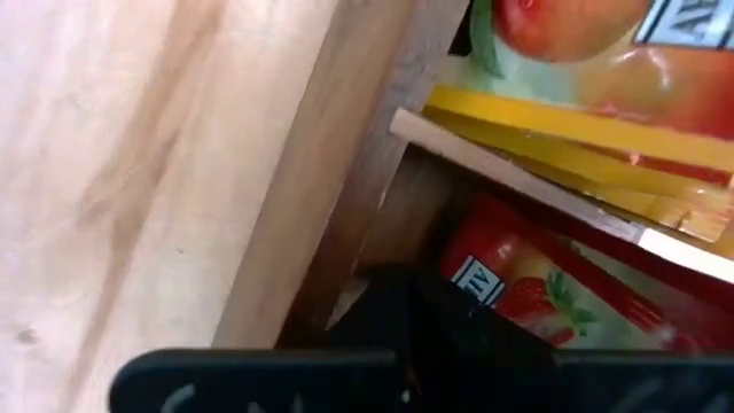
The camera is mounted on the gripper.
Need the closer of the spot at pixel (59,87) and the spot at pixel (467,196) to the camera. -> spot at pixel (59,87)
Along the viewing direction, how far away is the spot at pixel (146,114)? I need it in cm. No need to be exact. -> 9
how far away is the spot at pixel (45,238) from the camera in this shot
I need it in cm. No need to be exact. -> 9
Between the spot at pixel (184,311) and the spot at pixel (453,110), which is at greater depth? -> spot at pixel (184,311)
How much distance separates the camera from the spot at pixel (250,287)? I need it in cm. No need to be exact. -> 9
